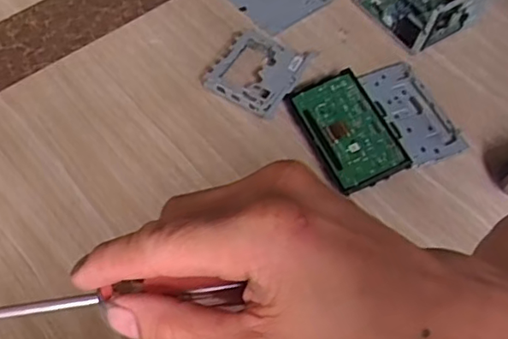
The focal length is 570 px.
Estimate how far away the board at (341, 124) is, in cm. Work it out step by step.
Opposite edges: (319, 80), (377, 182)
True size ≈ 18.4 cm
Apparent size = √((377 - 319)² + (182 - 80)²) = 117 px
Distance = focal length · true size / apparent size = 570 · 18.4 / 117 = 89.6 cm
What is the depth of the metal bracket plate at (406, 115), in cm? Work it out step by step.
Opposite edges: (384, 66), (443, 159)
True size ≈ 17.5 cm
Apparent size = √((443 - 384)² + (159 - 66)²) = 110 px
Distance = focal length · true size / apparent size = 570 · 17.5 / 110 = 90.7 cm
